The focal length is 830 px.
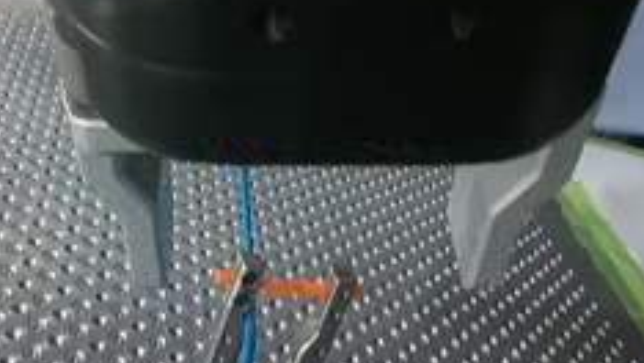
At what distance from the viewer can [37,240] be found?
0.460m

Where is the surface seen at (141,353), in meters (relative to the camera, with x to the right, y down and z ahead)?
(-0.090, 0.086, 0.409)

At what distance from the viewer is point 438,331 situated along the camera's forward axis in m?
0.509

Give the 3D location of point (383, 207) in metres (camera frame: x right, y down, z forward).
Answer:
(0.046, 0.020, 0.632)

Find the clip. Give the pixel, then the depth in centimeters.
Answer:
(320,339), 21.7 centimeters

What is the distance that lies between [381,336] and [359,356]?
29mm

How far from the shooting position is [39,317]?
1.327ft

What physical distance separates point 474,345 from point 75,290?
23.9cm

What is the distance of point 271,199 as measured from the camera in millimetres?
588

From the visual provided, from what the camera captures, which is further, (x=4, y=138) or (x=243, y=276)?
(x=4, y=138)

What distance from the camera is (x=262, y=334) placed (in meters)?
0.453

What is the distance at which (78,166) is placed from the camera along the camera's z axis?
0.542 metres

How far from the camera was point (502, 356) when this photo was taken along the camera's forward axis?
20.07 inches

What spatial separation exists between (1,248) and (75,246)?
0.138ft

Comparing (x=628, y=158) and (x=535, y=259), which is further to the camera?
(x=628, y=158)

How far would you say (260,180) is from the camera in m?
0.607

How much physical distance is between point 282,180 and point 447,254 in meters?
0.130

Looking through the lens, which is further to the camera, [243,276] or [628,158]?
[628,158]
